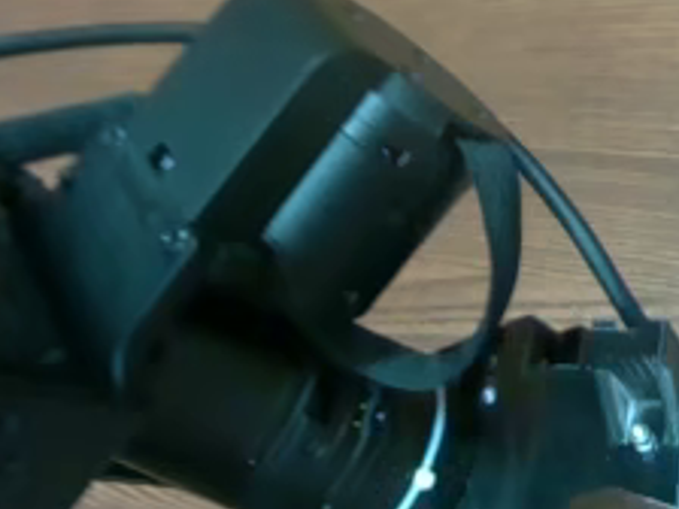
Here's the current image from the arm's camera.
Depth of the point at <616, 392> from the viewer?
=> 243 millimeters.
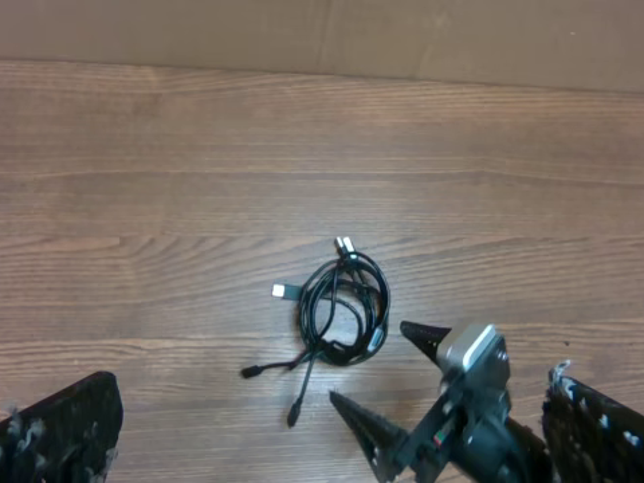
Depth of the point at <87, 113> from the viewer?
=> 586 millimeters.
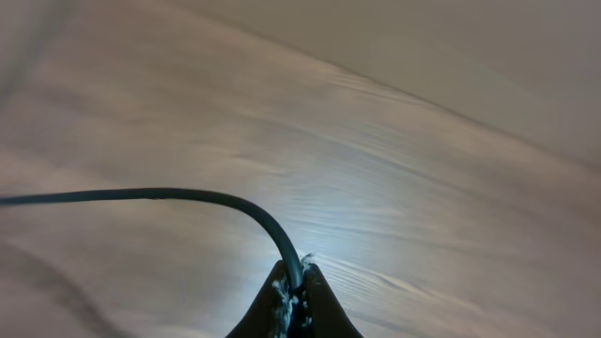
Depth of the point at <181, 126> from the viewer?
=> 540 millimeters.
